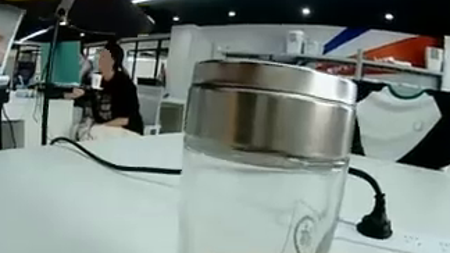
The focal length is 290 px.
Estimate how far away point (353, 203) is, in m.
0.363
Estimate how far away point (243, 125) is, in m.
0.073
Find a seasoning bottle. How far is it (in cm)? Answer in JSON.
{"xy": [268, 127], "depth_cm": 7.3}
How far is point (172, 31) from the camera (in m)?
5.224
